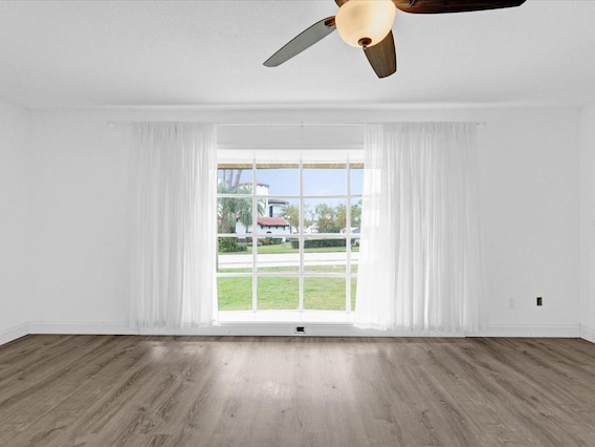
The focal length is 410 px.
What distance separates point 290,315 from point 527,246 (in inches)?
110

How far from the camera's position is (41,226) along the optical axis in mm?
4613

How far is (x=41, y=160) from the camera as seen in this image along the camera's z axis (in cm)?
461

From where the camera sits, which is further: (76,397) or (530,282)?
(530,282)

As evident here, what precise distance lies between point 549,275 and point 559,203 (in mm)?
808

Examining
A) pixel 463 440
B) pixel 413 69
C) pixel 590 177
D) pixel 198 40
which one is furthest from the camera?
pixel 590 177

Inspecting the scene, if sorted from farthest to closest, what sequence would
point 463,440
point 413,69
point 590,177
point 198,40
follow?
point 590,177 → point 413,69 → point 198,40 → point 463,440

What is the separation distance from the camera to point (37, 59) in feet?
10.6

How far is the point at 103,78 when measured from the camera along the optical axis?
3.62 m

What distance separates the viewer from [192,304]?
173 inches

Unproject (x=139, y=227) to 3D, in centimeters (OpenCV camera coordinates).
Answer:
(-173, 4, 445)

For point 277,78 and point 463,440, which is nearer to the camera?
point 463,440

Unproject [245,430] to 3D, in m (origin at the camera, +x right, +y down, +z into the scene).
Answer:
(-0.32, 1.26, 2.47)

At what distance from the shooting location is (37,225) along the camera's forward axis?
4.61 meters

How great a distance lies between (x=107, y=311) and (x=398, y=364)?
3.21m

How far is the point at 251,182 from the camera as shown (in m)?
5.25

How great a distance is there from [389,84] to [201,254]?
8.43ft

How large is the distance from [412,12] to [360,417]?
7.74ft

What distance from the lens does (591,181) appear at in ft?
14.2

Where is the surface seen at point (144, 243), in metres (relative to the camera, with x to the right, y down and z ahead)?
(-1.68, 0.22, 4.44)

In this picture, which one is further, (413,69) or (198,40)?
(413,69)

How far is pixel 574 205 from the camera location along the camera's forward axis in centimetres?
448

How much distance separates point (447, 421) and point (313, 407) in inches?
34.2
